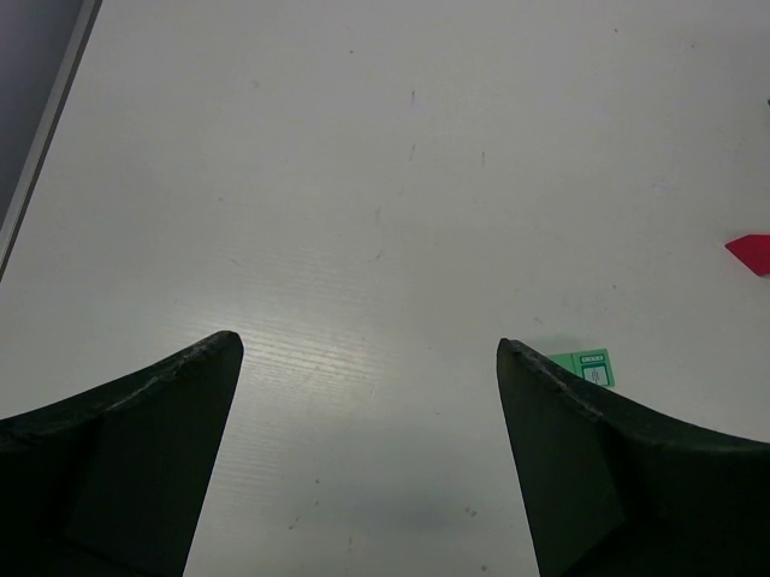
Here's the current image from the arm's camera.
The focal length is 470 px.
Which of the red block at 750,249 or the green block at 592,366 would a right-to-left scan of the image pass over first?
the red block
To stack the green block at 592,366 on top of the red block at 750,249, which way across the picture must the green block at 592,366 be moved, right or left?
right
